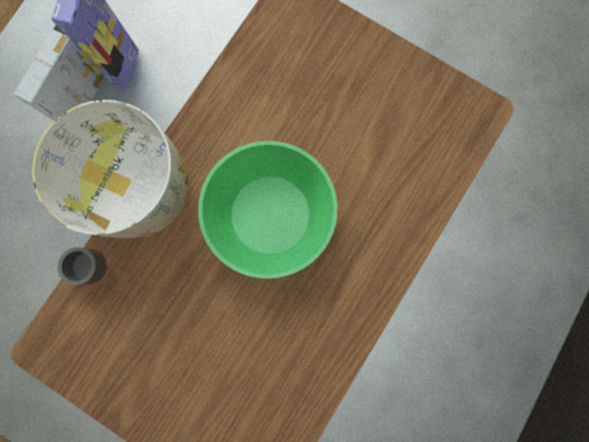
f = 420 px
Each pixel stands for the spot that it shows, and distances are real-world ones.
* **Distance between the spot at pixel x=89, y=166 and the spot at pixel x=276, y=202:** 17.8cm
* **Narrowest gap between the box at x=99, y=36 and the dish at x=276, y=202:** 13.0cm
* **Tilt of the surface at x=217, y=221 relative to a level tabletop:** 63°
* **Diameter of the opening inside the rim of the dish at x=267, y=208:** 11.1cm
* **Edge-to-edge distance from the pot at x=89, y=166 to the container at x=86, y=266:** 1.8cm
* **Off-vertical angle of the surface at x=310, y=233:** 28°
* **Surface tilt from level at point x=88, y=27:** 90°
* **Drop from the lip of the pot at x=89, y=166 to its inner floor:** 6.3cm
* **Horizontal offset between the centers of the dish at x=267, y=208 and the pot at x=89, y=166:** 13.1cm
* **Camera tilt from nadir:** 8°
